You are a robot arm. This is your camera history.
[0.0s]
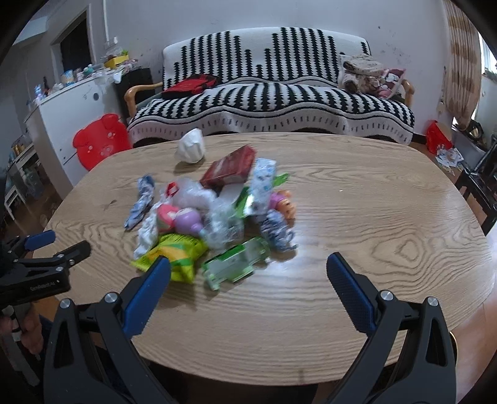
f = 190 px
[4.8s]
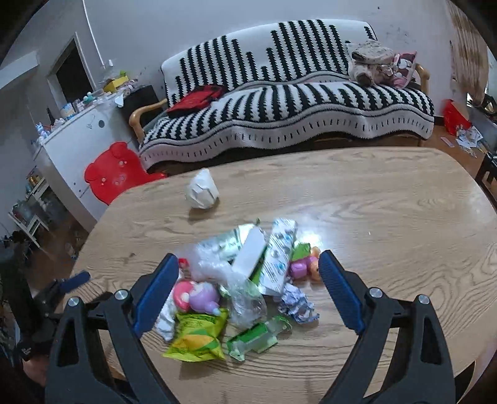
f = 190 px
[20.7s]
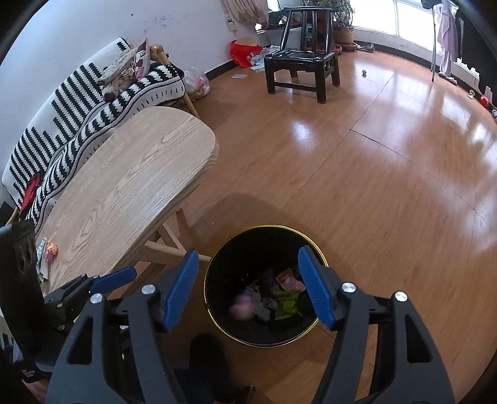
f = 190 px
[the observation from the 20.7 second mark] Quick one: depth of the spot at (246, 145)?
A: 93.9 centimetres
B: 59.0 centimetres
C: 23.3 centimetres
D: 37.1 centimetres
A: 93.9 centimetres

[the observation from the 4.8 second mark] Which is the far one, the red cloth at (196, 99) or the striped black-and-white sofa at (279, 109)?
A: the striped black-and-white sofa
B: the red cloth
B: the red cloth

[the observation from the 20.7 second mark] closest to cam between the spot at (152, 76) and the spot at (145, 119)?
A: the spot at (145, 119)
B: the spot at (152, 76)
A: the spot at (145, 119)

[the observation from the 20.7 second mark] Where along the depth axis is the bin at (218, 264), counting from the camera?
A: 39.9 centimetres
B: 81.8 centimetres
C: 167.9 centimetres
A: 39.9 centimetres

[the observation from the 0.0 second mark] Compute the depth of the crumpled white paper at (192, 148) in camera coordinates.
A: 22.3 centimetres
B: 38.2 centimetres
B: 38.2 centimetres

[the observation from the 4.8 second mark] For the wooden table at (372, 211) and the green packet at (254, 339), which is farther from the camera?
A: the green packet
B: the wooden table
B: the wooden table

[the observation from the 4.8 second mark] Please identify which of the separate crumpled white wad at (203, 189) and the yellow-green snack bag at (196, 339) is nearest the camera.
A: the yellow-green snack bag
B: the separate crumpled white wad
A: the yellow-green snack bag

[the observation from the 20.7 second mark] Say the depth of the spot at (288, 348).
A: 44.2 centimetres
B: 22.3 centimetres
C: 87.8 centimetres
A: 44.2 centimetres

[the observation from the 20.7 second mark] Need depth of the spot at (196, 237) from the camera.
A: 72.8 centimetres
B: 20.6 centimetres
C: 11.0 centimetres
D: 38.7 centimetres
A: 72.8 centimetres

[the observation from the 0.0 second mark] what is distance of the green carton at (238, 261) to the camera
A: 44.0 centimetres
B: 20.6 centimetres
B: 20.6 centimetres

